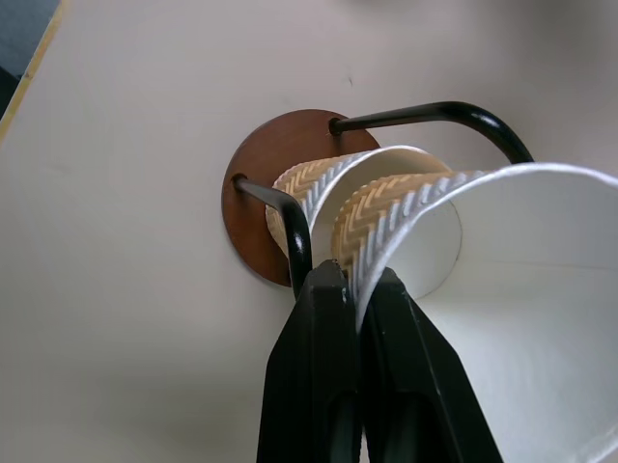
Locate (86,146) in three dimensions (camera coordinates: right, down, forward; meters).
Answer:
(-0.112, -0.044, 0.194)

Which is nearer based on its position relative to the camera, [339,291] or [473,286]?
[339,291]

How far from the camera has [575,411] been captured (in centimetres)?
10.2

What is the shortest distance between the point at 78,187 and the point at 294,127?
0.120 meters

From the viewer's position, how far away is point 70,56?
0.184m

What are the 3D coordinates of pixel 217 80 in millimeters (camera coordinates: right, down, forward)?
(-47, -82, 207)

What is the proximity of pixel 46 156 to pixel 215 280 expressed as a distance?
108 mm

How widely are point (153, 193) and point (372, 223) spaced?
0.515 ft

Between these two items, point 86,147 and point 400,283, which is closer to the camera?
point 400,283

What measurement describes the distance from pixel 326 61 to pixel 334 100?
23mm

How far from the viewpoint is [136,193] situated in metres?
0.205

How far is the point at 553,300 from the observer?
0.382 feet

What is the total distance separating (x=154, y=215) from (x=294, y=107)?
3.99 inches

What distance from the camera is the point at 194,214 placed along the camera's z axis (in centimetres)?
21.7

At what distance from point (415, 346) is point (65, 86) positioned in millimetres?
205

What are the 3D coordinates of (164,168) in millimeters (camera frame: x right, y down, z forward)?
(-76, -34, 207)

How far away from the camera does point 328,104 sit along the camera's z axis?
0.763 feet

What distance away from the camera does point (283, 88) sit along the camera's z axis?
0.724ft

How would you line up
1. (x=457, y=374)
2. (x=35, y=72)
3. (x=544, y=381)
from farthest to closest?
(x=35, y=72)
(x=544, y=381)
(x=457, y=374)

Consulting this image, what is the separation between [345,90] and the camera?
23.5 cm

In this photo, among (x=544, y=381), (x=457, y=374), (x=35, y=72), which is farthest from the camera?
(x=35, y=72)

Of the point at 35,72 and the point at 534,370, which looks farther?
the point at 35,72

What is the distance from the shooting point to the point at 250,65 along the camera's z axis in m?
0.212
